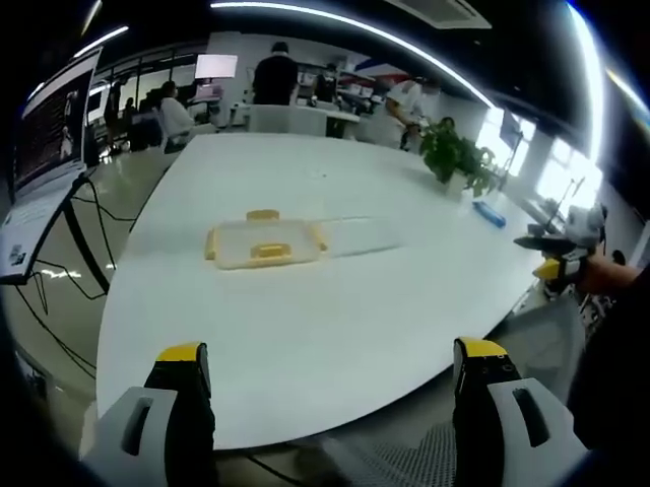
- the white table at (335, 335) camera range (meters): 0.258
- point (296, 129)-point (331, 292) closer to camera: point (331, 292)
- est. distance point (313, 380) to the white table at (335, 335) (meters): 0.069
- nearer of point (444, 174) and point (313, 380): point (313, 380)
- point (231, 386) camera range (meters): 0.176
- more remote of point (253, 147) and point (343, 122): point (343, 122)
